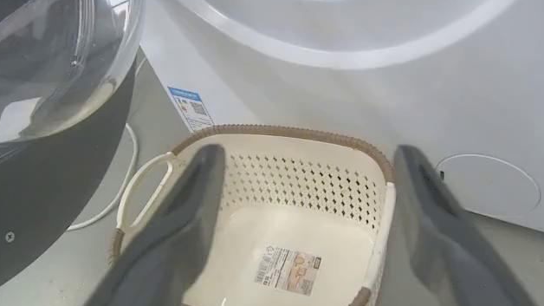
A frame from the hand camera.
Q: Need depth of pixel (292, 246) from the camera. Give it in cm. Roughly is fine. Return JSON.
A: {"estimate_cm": 59}
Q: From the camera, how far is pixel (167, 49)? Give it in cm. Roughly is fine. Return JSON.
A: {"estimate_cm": 61}
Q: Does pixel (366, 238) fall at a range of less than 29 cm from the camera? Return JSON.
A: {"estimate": false}
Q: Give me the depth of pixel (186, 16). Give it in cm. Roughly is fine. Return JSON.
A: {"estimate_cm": 54}
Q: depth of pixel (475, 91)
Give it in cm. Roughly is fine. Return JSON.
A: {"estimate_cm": 39}
